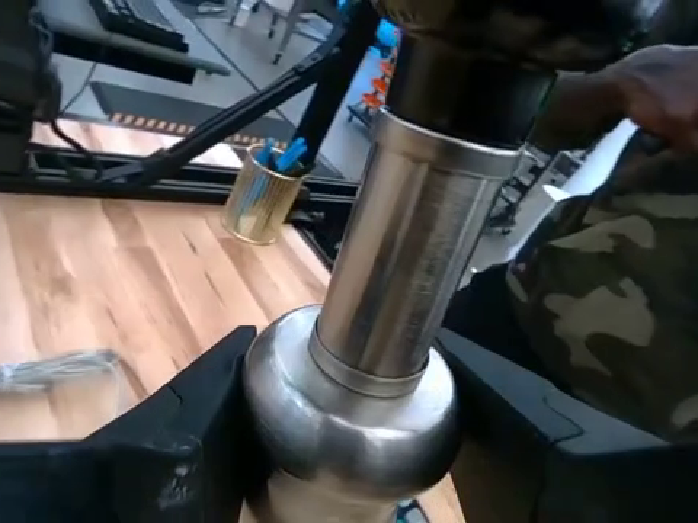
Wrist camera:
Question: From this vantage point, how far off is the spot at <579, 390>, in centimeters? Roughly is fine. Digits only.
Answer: 46

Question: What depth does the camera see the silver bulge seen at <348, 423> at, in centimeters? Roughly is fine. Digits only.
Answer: 7

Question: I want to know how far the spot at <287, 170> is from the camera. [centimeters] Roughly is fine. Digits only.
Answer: 59

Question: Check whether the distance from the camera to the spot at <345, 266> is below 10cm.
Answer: yes

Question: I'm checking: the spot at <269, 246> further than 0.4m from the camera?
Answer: yes

